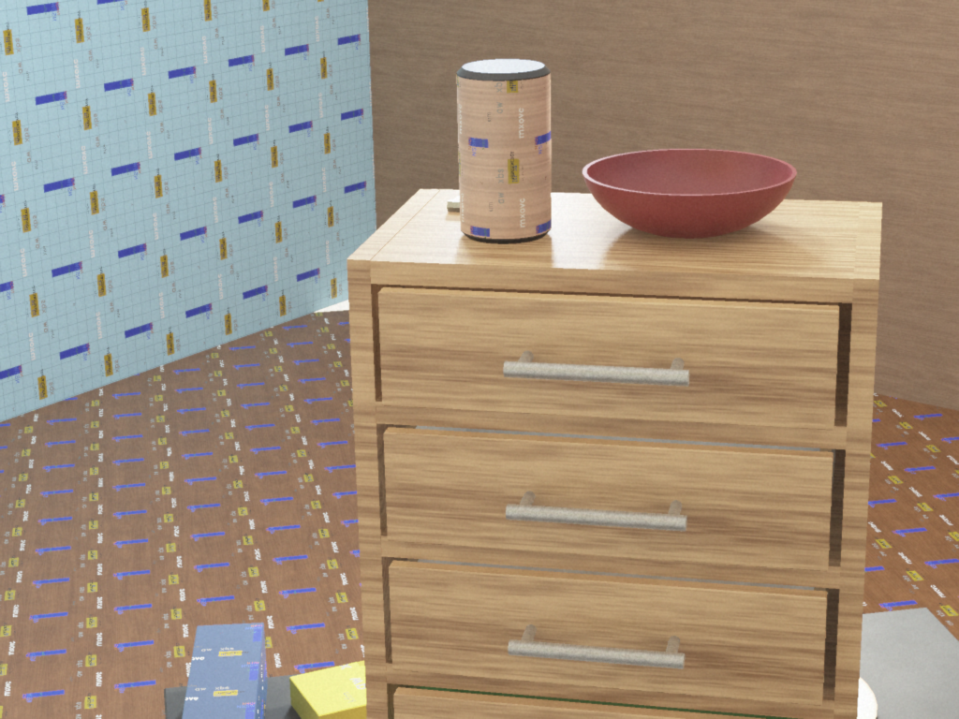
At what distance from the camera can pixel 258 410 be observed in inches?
210.73

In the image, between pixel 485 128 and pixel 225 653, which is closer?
pixel 485 128

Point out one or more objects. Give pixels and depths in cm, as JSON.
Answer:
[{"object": "box", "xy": [331, 693], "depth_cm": 174.9}, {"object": "can", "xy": [504, 151], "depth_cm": 130.2}]

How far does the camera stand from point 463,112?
131.1 cm

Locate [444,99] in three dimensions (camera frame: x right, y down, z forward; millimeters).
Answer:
(-115, -849, 6105)

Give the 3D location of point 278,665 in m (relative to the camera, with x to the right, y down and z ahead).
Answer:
(-0.416, 0.633, 3.870)

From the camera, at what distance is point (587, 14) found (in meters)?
5.666

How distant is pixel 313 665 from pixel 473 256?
8.806ft

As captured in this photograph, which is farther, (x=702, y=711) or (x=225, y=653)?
(x=225, y=653)

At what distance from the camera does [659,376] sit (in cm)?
122.5

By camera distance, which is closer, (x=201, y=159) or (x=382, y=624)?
(x=382, y=624)

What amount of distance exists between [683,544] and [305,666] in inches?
104.84

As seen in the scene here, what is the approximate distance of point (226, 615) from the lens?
4095 mm

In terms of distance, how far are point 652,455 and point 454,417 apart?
14.3cm

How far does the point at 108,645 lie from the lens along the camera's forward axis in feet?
13.024

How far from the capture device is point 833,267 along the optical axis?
125.3 cm

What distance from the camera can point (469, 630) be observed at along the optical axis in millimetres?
1353

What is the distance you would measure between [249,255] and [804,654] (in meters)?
4.801
